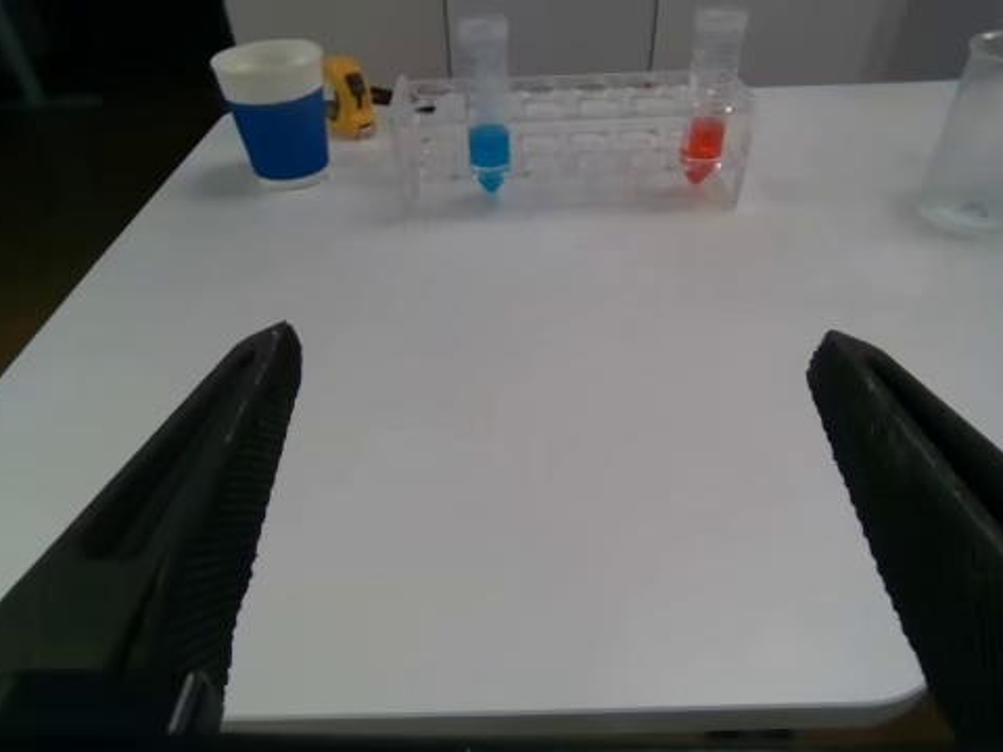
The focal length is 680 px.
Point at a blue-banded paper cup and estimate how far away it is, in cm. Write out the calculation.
Location: (268, 72)
Edges: (265, 42), (276, 186)
Size in pixels = √((276 − 265)² + (186 − 42)²) = 144 px
Physical size ≈ 10.6 cm
Depth = focal length × physical size / size in pixels = 680 × 10.6 / 144 = 50.1 cm
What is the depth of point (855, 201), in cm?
46.4
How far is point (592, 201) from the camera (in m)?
0.473
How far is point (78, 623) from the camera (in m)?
0.064
